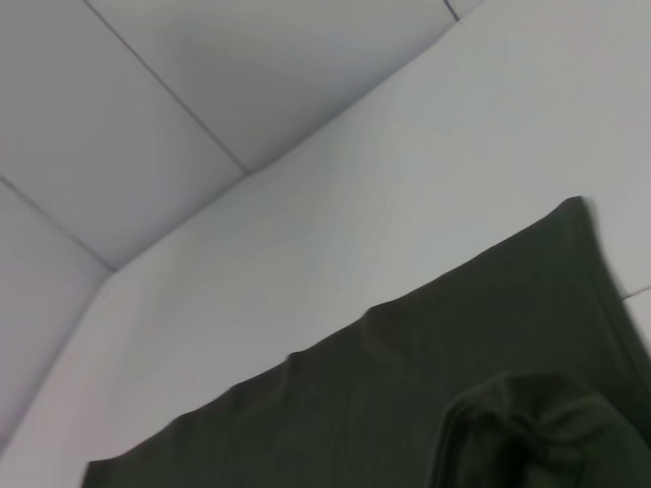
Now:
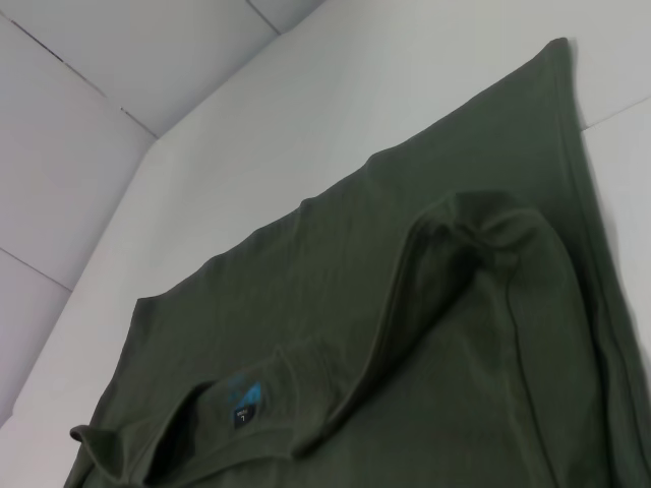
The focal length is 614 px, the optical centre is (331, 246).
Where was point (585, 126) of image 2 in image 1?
[626, 294]
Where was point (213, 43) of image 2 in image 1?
[182, 178]
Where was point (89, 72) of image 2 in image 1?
[47, 203]
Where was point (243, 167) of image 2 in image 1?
[215, 309]
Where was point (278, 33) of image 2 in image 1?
[248, 172]
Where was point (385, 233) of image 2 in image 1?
[396, 402]
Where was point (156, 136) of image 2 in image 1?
[113, 269]
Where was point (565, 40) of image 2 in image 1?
[580, 198]
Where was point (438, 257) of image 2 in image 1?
[485, 450]
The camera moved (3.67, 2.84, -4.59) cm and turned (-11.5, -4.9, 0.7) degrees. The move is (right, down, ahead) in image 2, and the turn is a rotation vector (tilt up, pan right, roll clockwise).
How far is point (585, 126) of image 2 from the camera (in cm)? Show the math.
Match in image 1: (626, 294)
Lens distortion: small
Without the rotation = (626, 294) rotated by (11.5, 4.9, -0.7) degrees = (695, 165)
Disparity in x = 695 − 585 = 110 px
Pixels from centre = 695 − 331 = 364 px
Depth = (focal length × move right − pixels from centre × move ahead) ÷ disparity = (614 × 3.67 − 364 × (-4.59)) ÷ 110 = (2253.38 − (-1670.76)) ÷ 110 = 3924.14 ÷ 110 = 35.7 cm
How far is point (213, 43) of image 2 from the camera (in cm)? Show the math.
Match in image 1: (182, 178)
Lens distortion: small
Without the rotation = (182, 178) rotated by (11.5, 4.9, -0.7) degrees = (230, 53)
Disparity in x = 230 − 213 = 17 px
Pixels from centre = 230 − 331 = -101 px
Depth = (focal length × move right − pixels from centre × move ahead) ÷ disparity = (614 × 3.67 − (-101) × (-4.59)) ÷ 17 = (2253.38 − 463.59) ÷ 17 = 1789.79 ÷ 17 = 105.3 cm
